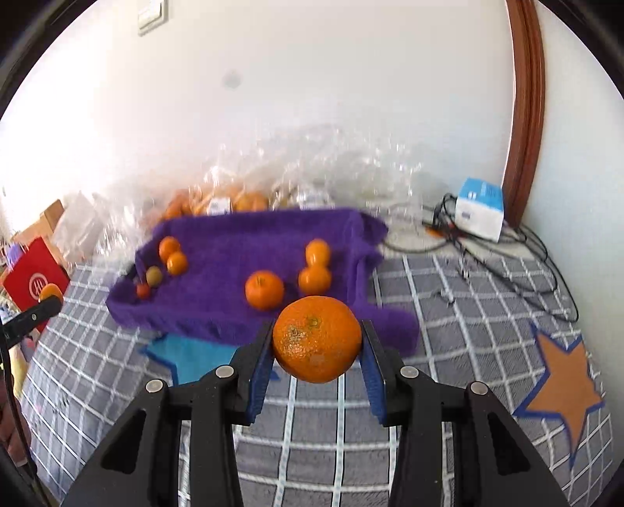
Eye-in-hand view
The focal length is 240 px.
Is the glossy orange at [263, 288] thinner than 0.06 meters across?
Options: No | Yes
Yes

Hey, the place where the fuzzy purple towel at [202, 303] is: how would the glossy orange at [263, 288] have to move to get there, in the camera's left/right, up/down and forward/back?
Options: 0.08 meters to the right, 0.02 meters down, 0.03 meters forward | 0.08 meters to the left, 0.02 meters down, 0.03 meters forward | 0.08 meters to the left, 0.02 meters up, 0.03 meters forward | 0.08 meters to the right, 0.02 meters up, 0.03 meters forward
0.08 meters to the left, 0.02 meters down, 0.03 meters forward

